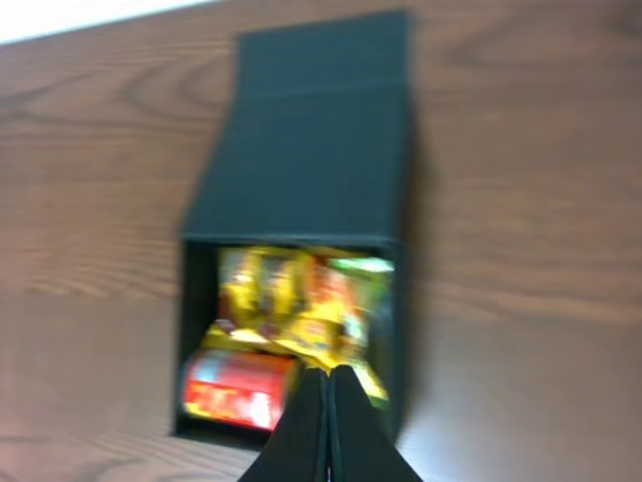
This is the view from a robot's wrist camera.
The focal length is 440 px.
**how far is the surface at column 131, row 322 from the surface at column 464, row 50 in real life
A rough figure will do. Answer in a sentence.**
The distance from the surface at column 464, row 50 to the surface at column 131, row 322 is 463 millimeters.

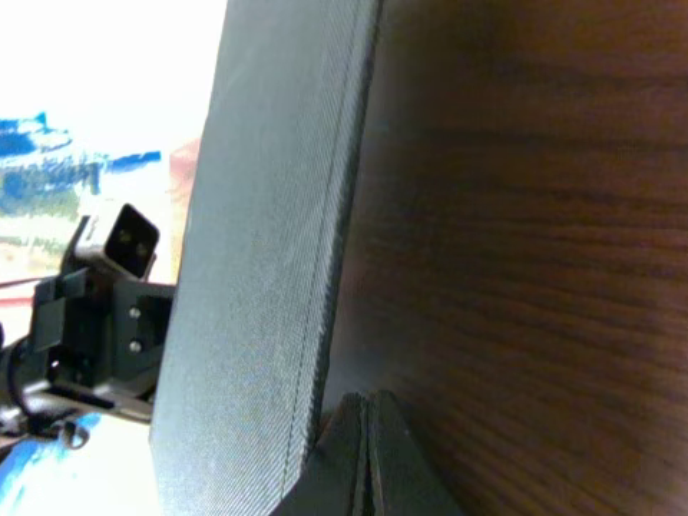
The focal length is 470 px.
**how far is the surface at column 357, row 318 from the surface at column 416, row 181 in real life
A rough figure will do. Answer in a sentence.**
The distance from the surface at column 416, row 181 to the surface at column 357, row 318 is 74 millimeters.

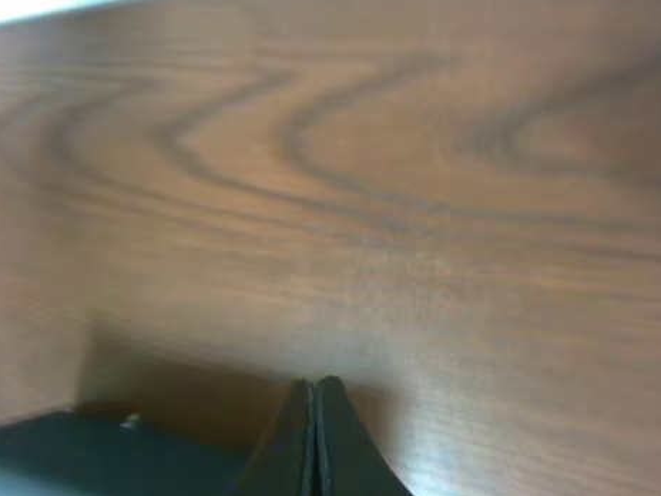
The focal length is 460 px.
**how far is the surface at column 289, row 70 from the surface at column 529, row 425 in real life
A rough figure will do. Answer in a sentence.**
The distance from the surface at column 529, row 425 to the surface at column 289, row 70 is 221 millimeters.

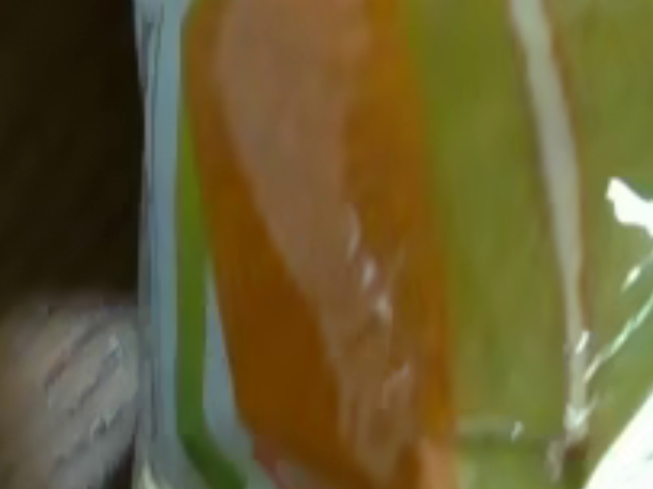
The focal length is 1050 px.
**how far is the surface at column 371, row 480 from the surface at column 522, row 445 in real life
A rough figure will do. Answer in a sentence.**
The distance from the surface at column 522, row 445 to the surface at column 371, row 480 is 9 millimeters.

